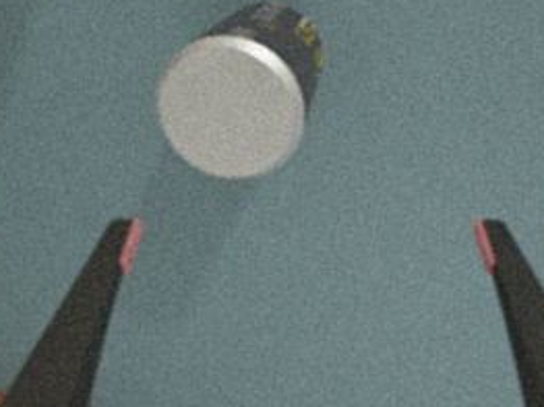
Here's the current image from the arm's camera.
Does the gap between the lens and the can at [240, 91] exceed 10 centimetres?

yes

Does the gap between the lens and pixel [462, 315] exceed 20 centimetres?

yes

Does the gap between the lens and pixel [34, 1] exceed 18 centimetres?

yes

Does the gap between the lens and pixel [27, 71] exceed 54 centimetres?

no

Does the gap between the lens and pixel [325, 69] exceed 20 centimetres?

yes

